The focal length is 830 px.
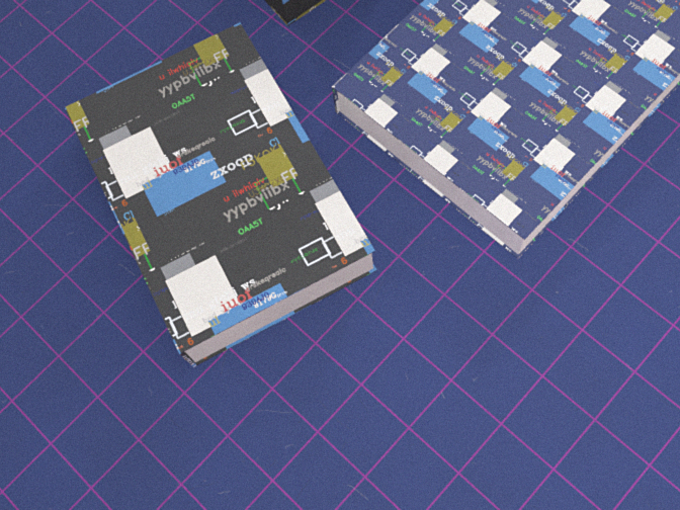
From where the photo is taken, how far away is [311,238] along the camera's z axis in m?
0.497

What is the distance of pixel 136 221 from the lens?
0.510 m

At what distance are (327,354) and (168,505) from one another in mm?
128

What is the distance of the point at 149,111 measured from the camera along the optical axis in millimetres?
537

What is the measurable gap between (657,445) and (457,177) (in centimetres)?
19.4

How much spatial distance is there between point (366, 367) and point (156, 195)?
0.168 metres

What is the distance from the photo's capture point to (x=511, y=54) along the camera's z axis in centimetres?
53.4

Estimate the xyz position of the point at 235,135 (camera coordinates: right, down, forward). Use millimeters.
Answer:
(-67, -76, 526)

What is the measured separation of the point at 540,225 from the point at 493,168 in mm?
46

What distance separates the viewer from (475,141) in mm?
514

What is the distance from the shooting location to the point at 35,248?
0.548 meters

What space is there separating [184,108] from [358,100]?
11.3 cm

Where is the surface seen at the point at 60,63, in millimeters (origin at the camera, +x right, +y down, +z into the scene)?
(-202, -138, 598)

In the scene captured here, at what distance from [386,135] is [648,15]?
18.7 centimetres

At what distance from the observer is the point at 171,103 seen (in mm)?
537

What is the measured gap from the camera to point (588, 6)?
54.2cm

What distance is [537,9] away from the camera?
1.785 ft

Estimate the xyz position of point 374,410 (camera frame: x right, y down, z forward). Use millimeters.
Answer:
(21, 93, 494)
